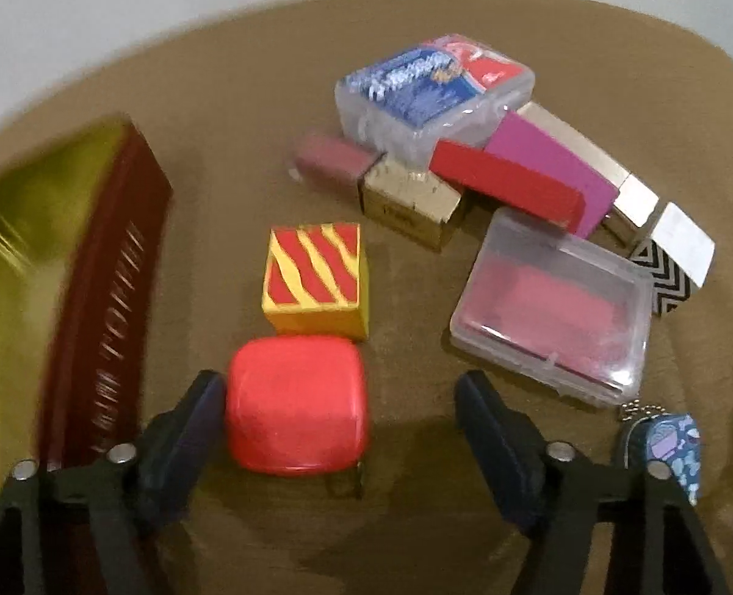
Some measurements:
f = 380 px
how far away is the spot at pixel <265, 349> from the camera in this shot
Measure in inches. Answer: 5.5 inches.
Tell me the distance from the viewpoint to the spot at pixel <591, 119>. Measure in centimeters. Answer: 24.3 centimeters.
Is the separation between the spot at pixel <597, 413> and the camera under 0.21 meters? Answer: Yes.
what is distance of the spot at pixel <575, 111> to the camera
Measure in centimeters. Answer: 24.6 centimeters.
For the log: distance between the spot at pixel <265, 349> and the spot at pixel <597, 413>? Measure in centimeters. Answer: 15.7 centimeters.
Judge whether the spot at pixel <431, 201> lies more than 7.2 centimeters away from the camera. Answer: Yes.
